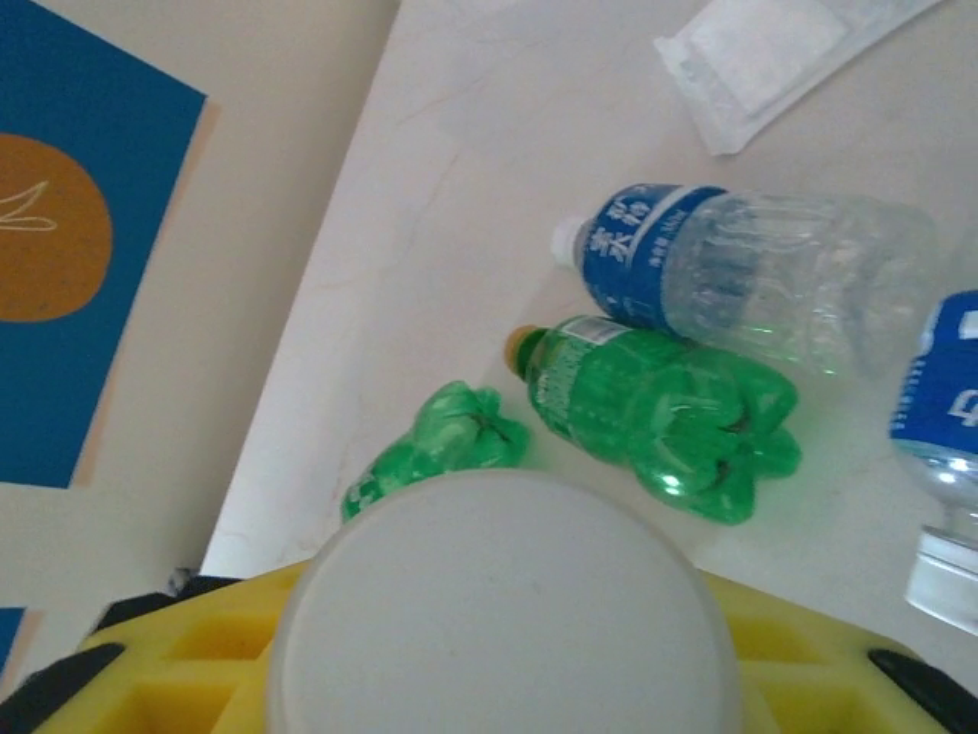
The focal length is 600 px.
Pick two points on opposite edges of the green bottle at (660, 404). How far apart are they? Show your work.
Physical size: about 5.5 cm
Endpoints: (634, 474), (684, 342)
Size in pixels = sqrt((684 - 634)^2 + (474 - 342)^2) = 141 px
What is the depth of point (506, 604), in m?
0.063
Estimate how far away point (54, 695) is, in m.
0.057
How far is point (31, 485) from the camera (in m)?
0.555
